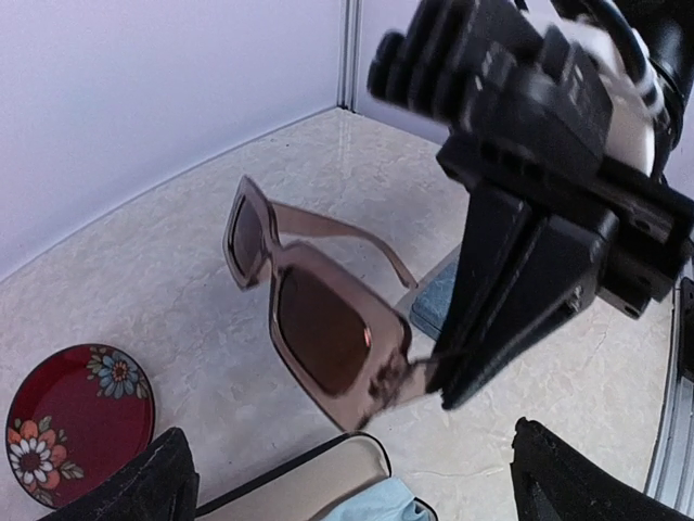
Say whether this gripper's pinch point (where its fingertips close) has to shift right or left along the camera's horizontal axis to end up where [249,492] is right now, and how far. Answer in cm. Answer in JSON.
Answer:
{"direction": "left", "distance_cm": 6.2}

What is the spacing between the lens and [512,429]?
286 millimetres

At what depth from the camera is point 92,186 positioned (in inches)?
18.02

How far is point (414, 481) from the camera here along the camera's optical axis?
255mm

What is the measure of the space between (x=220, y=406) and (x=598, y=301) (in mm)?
429

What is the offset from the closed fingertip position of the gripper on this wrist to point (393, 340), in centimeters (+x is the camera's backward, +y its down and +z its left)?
(-0.4, -3.0, -1.0)

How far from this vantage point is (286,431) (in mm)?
281

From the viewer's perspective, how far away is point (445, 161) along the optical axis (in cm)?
13.8

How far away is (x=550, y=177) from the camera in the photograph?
103 mm

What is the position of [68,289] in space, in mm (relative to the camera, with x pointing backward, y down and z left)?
(-367, 33, 328)

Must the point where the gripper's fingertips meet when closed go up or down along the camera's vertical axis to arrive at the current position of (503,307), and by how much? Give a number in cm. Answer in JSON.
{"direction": "up", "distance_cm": 3.6}

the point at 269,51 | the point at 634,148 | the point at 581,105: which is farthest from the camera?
the point at 269,51

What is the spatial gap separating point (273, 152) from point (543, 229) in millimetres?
562

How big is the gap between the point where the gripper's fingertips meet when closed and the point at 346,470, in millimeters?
174

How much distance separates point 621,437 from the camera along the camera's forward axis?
0.270 meters

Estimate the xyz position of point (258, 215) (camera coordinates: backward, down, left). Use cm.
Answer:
(-16.6, -2.0, 4.0)

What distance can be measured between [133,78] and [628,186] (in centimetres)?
55.7

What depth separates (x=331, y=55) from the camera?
71.6cm

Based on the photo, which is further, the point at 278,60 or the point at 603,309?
the point at 278,60

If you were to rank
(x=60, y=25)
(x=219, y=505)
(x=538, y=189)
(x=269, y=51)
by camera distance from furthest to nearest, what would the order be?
1. (x=269, y=51)
2. (x=60, y=25)
3. (x=219, y=505)
4. (x=538, y=189)

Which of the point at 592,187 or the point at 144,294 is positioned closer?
the point at 592,187

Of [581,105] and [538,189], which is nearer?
[581,105]

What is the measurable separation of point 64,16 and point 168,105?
0.711 ft

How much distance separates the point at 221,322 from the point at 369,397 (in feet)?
0.932

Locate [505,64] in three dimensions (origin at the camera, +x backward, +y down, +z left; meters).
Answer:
(-0.044, -0.027, -0.021)

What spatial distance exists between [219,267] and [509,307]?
354 mm

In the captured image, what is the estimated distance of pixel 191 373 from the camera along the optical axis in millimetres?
311
